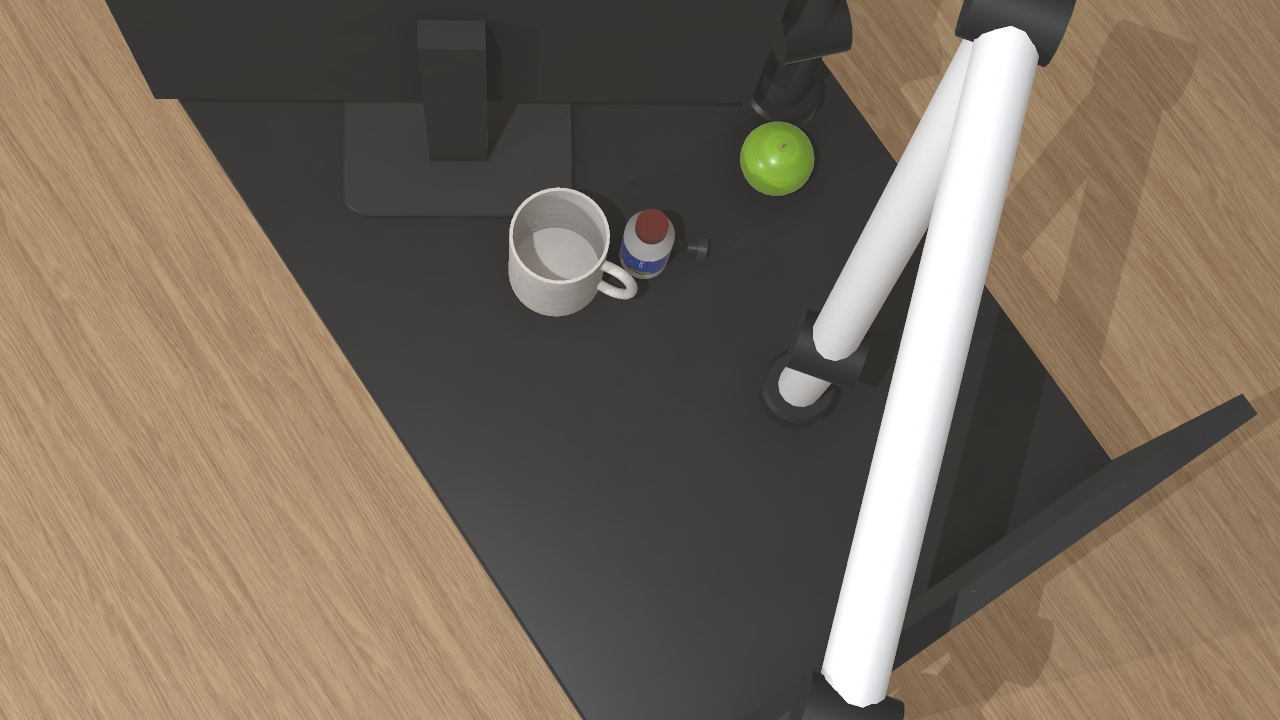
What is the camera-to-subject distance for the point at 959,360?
1.07 meters

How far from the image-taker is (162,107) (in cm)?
257.0

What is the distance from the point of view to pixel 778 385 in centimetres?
163.9

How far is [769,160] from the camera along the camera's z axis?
1660mm

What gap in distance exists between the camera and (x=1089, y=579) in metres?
2.52

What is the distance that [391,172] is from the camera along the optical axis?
1.68m

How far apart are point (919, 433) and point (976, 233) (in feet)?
0.41

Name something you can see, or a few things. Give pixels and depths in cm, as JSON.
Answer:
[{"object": "bottle", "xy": [647, 244], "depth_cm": 160.9}]

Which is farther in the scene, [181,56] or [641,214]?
[641,214]

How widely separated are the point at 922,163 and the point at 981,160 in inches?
5.98

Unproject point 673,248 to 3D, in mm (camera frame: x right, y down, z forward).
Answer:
(32, -107, 1698)

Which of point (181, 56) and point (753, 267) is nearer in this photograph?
point (181, 56)

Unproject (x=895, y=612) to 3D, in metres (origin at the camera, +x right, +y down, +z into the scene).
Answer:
(0.154, 0.152, 1.062)

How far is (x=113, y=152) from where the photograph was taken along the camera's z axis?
254.8 centimetres

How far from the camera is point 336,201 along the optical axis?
168.2cm

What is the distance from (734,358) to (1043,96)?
1201 mm

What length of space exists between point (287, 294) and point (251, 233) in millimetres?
105
